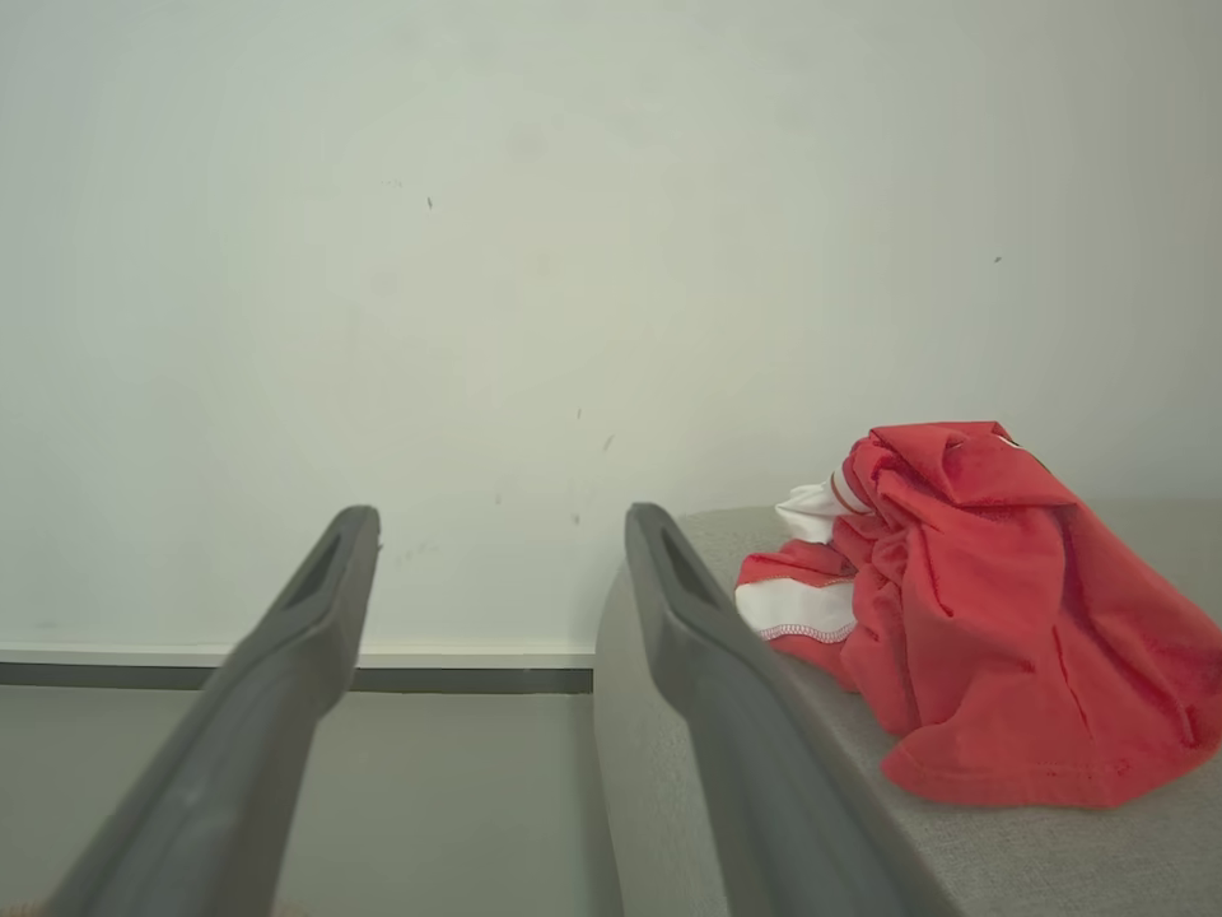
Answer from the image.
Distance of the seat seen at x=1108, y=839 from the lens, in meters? 0.239 meters.
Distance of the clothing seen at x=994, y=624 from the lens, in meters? 0.247 meters.
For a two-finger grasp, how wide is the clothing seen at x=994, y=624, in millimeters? 132 millimeters.
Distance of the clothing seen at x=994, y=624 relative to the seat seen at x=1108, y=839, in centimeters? 9.8 centimeters.
